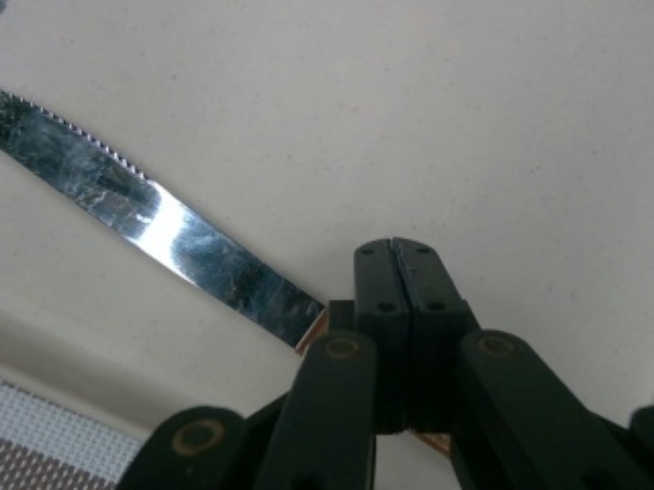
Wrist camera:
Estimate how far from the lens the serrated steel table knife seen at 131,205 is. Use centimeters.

About 11.2cm.

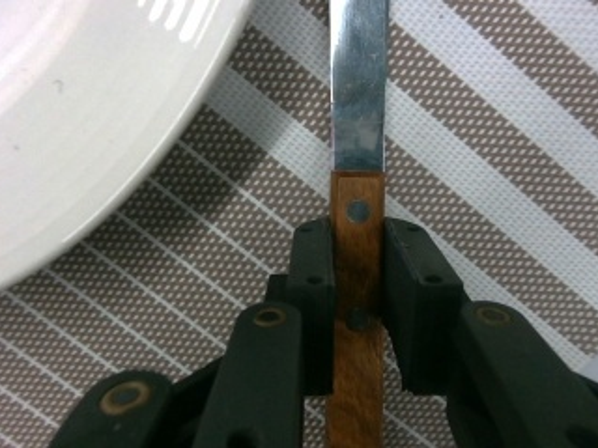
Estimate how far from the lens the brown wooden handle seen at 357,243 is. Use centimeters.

About 8.8cm.

